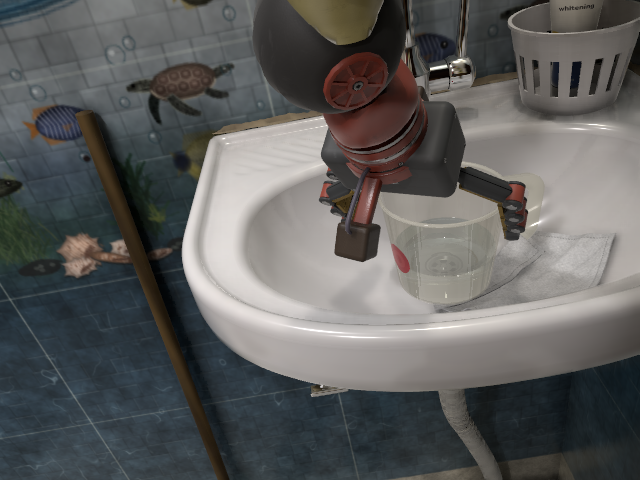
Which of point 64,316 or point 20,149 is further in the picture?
point 64,316

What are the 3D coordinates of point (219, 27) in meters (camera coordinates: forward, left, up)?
(0.609, 0.114, 0.241)

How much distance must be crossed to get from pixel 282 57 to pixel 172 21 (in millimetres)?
400

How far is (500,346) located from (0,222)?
2.237 feet

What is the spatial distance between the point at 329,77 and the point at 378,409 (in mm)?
845

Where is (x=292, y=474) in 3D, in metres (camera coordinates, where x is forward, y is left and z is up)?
(1.100, 0.056, -0.480)

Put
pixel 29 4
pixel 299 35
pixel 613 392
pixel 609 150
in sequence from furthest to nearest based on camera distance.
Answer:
pixel 613 392
pixel 29 4
pixel 609 150
pixel 299 35

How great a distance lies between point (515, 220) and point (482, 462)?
700mm

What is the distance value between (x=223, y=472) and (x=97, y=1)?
82.1 centimetres

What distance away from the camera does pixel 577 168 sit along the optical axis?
22.47 inches

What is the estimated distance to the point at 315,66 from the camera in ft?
0.85

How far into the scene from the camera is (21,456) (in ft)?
3.33

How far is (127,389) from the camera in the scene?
3.052 feet

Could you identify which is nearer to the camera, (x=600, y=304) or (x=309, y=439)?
(x=600, y=304)

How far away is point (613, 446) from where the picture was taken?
860mm

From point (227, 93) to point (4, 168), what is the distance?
307mm

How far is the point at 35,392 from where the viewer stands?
92.0 cm

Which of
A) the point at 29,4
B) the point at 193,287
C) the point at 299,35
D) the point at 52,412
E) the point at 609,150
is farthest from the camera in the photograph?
the point at 52,412

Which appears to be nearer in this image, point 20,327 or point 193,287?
point 193,287

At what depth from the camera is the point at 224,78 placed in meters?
0.64

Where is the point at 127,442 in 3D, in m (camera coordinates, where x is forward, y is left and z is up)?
(1.010, 0.362, -0.381)

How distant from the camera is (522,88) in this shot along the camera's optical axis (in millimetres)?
596

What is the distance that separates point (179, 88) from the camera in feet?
2.12
